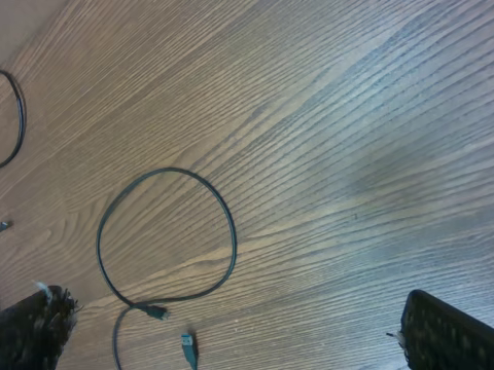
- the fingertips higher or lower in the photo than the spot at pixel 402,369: higher
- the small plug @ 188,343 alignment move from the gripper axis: left 6.5 cm; down 27.1 cm
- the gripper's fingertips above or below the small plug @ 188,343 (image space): above
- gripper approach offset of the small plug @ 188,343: 21.2 cm
